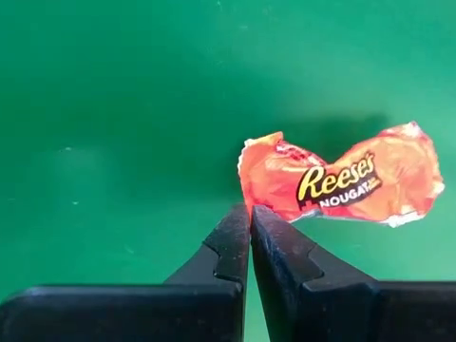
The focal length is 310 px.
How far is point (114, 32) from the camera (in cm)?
9.1
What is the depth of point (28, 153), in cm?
9.9
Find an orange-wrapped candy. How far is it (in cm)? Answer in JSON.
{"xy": [381, 185], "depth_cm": 11.2}
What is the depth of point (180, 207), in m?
0.120
